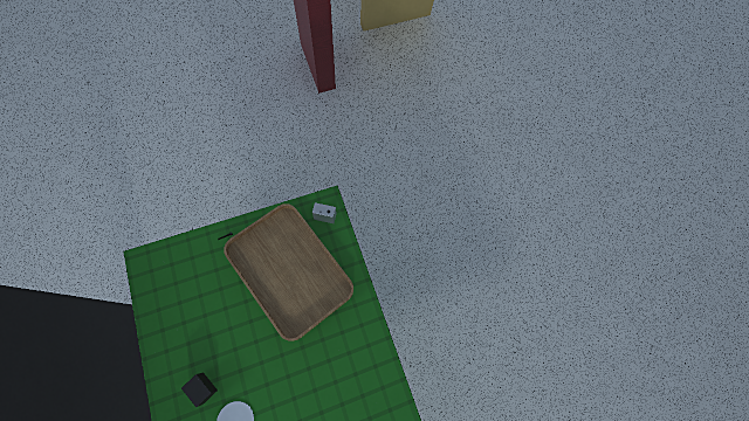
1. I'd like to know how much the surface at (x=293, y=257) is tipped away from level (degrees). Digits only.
0
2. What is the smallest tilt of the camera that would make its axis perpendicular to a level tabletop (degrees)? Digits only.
19
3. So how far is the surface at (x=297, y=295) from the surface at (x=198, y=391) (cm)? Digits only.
32.8
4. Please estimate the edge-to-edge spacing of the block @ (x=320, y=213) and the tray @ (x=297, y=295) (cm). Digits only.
2.6
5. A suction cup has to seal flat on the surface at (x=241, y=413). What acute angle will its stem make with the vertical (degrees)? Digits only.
0
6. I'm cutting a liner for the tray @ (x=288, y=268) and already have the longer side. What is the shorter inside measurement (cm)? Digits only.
22.4
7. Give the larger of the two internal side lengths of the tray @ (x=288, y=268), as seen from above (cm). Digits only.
33.0
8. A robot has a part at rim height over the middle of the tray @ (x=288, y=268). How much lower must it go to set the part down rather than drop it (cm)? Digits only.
2.3
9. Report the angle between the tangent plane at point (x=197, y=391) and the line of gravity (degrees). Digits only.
90
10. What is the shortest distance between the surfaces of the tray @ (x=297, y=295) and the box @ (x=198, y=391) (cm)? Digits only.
20.4
